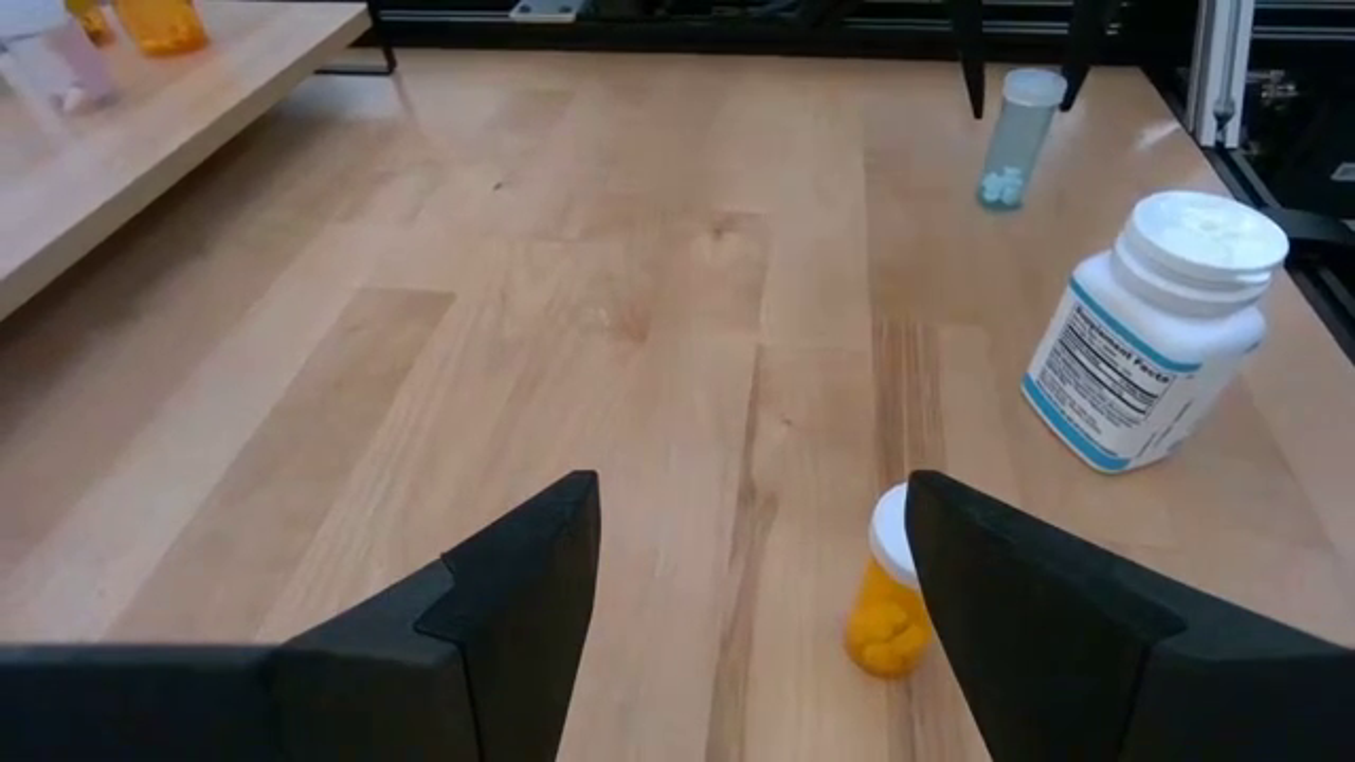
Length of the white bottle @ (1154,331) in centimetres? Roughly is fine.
9
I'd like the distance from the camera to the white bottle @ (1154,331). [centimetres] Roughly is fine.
20
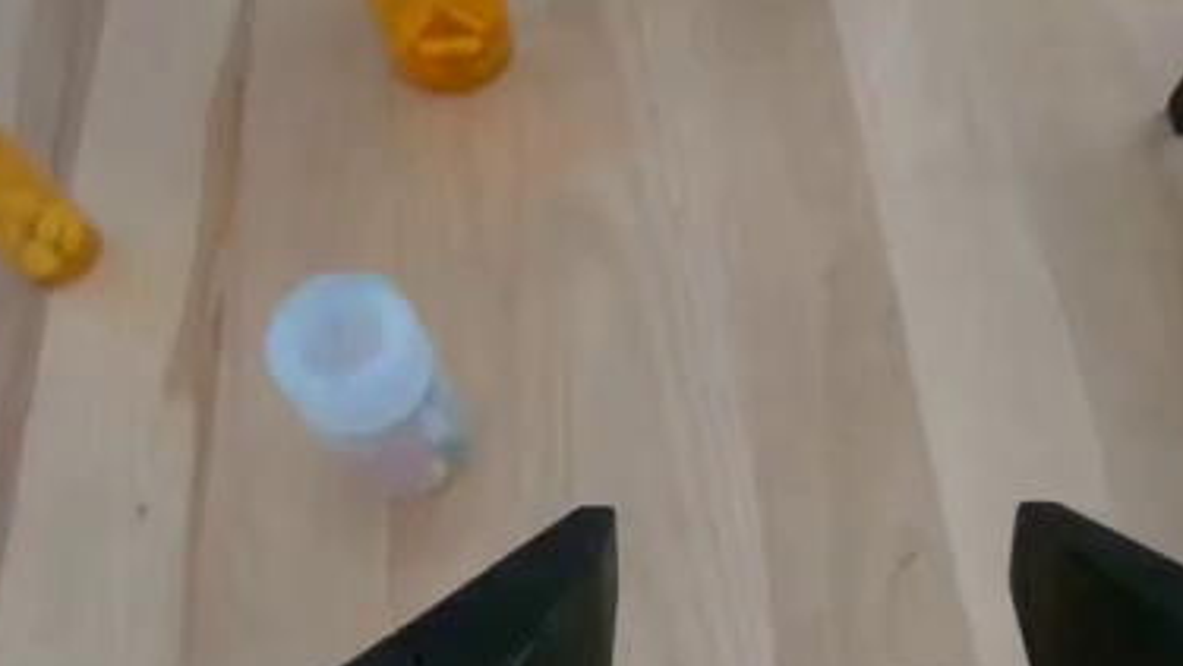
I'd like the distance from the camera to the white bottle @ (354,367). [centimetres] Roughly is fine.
21
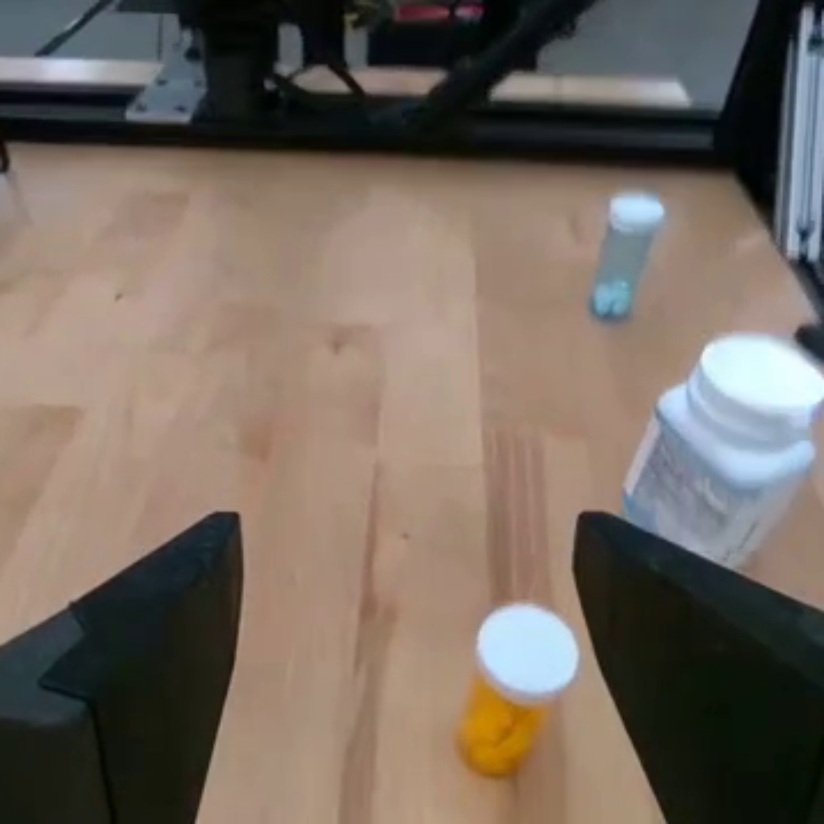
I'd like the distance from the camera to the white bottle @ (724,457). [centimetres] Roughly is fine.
24
